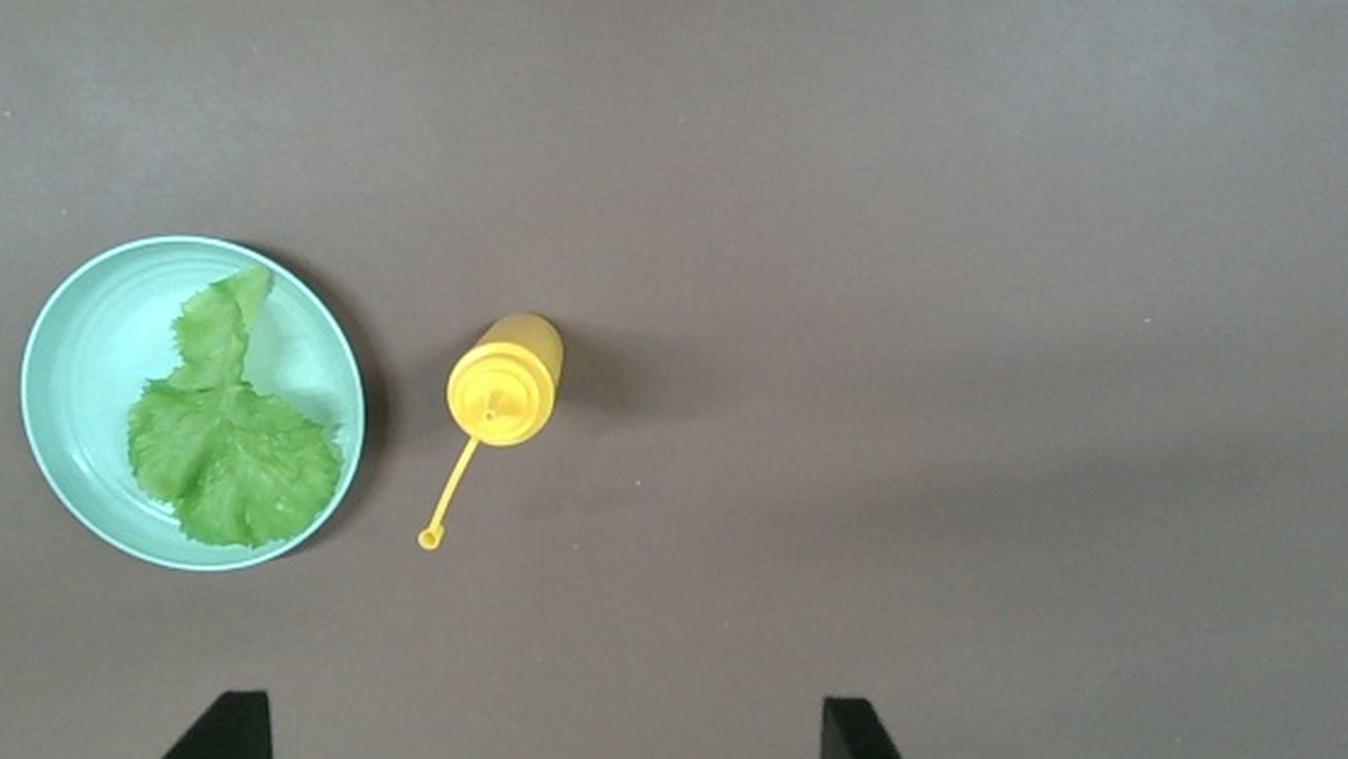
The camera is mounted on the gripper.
> If you measured straight from the green lettuce leaf at [225, 436] to the mint-green plate at [71, 317] with a ruler, what would you get? Use cm. Digits only.
11.1
> will need to grip the mint-green plate, how wide is it
Use cm. Digits only.
20.2
> Which one's further back, the mint-green plate or the yellow squeeze bottle?
mint-green plate
